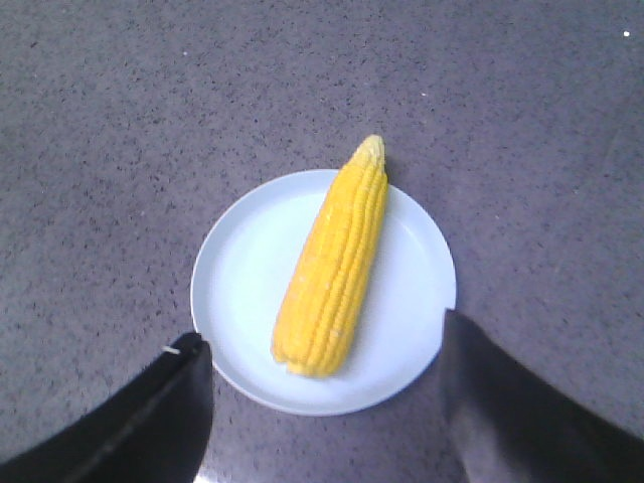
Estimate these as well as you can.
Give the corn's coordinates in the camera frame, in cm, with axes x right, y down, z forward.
(0.0, 5.2, 30.4)
